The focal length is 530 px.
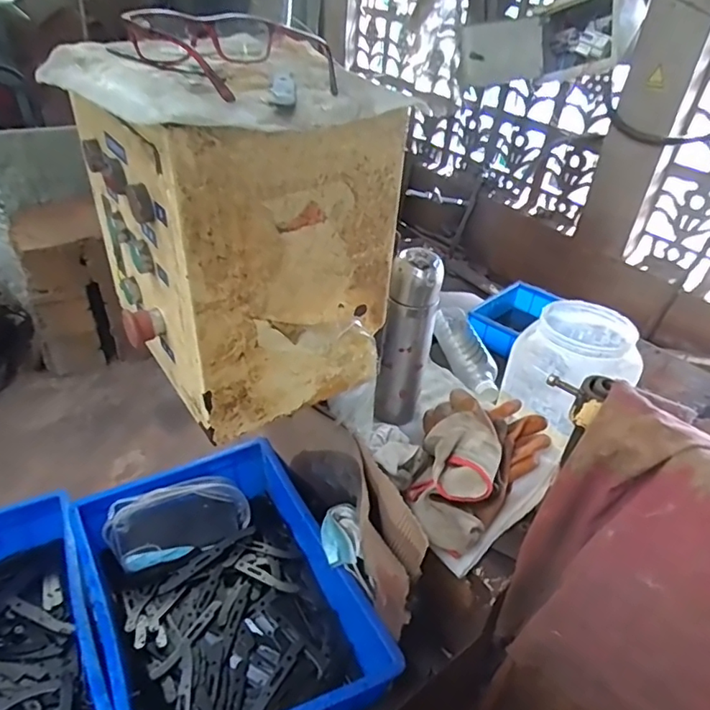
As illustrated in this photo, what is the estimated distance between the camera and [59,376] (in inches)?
83.36

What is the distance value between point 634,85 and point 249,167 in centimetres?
246.0

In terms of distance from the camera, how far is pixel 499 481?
1.982 ft

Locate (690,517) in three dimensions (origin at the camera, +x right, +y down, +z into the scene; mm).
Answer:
(267, 129, 425)

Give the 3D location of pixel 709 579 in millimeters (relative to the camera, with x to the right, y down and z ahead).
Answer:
(269, 170, 405)

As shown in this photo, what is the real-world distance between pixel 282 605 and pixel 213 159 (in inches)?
24.03

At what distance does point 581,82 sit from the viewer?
242.3 cm

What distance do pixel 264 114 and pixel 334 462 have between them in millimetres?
470

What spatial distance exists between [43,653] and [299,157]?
685 millimetres

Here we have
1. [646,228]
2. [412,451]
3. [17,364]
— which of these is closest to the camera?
[412,451]

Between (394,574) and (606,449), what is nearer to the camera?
(606,449)

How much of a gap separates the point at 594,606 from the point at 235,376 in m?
0.361

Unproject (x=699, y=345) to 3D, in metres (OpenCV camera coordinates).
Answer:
(1.440, -0.041, 2.233)

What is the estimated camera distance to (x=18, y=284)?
229.0cm

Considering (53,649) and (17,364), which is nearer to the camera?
(53,649)

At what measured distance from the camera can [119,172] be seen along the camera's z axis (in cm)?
47.4

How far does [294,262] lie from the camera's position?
452 mm

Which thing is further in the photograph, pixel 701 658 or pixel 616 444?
pixel 616 444

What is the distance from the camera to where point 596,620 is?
0.440 meters

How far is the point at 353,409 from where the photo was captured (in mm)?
630

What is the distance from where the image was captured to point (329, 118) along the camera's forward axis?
380mm

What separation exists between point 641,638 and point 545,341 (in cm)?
36.6

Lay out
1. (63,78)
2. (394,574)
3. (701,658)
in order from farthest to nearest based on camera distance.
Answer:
(394,574)
(63,78)
(701,658)
